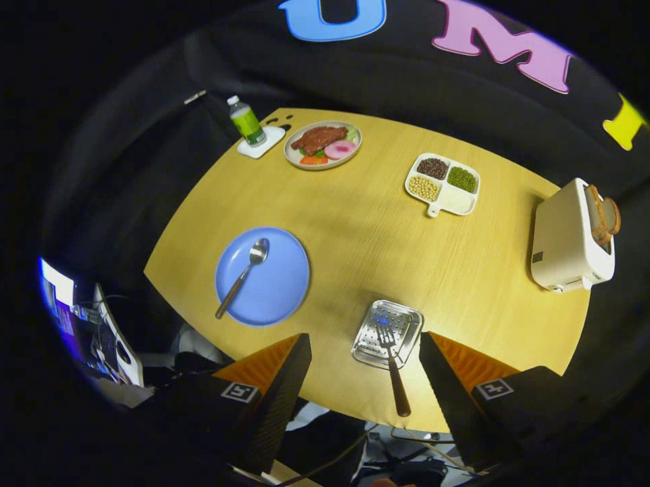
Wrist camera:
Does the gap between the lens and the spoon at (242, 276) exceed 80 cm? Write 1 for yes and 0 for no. 0
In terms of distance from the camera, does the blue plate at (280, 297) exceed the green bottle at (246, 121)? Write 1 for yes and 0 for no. 0
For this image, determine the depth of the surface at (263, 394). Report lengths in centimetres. 7.1
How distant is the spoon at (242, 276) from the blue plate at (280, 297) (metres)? 0.091
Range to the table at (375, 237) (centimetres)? 39.8
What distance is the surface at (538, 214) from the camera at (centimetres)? 30.1
